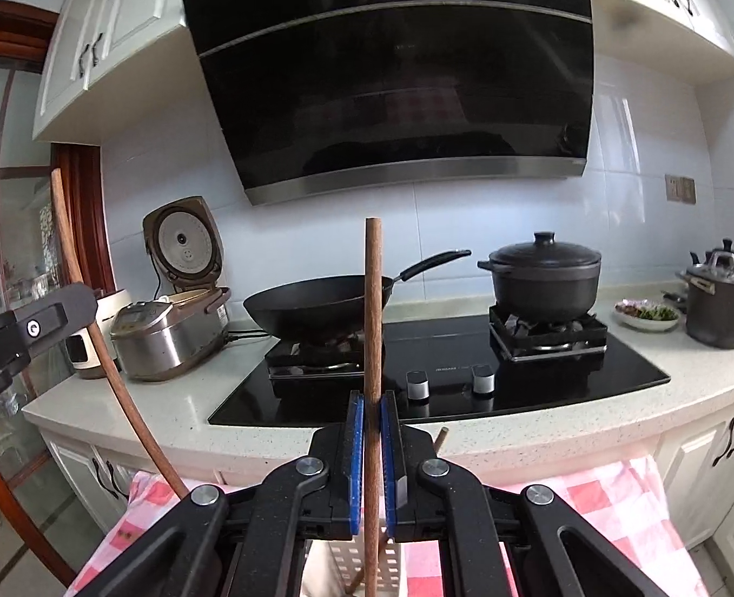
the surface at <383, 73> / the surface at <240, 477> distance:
814 mm
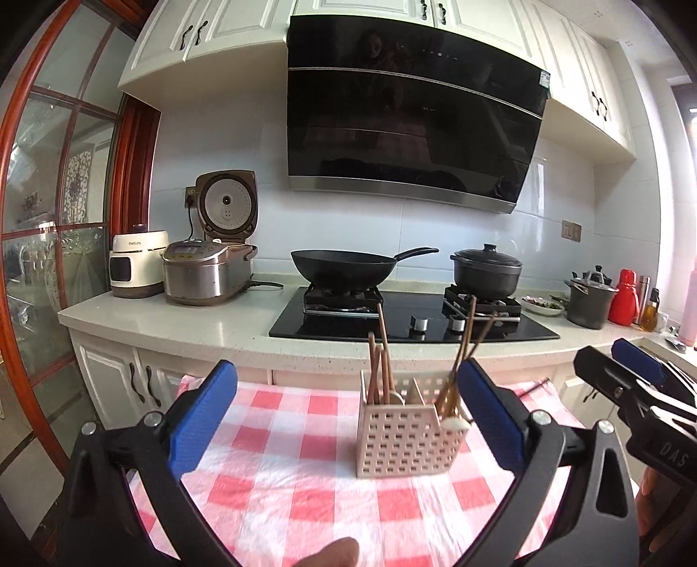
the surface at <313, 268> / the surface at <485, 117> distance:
767 mm
